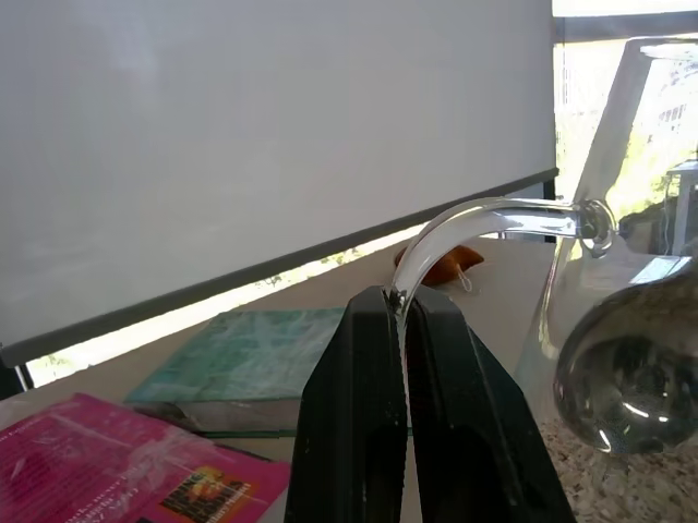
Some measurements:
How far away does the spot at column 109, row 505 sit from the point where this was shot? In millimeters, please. ~218 mm.
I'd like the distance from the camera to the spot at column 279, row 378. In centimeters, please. ~32 cm.
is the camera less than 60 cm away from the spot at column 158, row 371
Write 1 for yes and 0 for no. 1
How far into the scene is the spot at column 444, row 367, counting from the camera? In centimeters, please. ~7 cm.
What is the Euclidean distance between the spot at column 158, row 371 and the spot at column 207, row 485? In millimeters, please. ~157 mm.
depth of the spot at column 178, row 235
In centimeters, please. ~66 cm.
